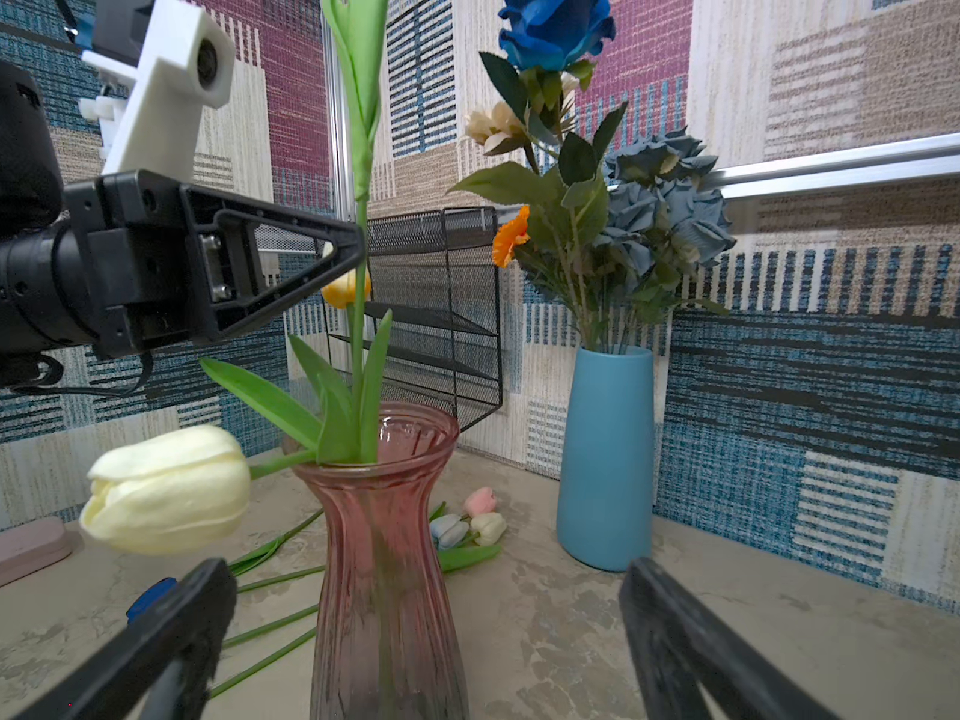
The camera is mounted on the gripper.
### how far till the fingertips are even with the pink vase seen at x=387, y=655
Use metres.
about 0.063 m

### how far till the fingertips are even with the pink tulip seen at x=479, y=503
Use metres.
about 0.312 m

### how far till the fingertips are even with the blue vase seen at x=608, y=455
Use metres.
about 0.257 m

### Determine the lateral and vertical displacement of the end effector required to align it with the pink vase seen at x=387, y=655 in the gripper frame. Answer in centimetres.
left: 1.9 cm / down: 14.2 cm

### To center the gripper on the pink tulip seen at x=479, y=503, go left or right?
right

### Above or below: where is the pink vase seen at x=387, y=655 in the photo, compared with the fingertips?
below

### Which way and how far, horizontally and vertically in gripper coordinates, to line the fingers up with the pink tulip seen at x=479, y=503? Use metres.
right: 0.069 m / down: 0.296 m

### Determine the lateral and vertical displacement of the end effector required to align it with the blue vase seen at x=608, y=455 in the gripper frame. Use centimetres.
right: 18.5 cm / down: 18.1 cm

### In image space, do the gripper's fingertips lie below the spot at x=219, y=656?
no

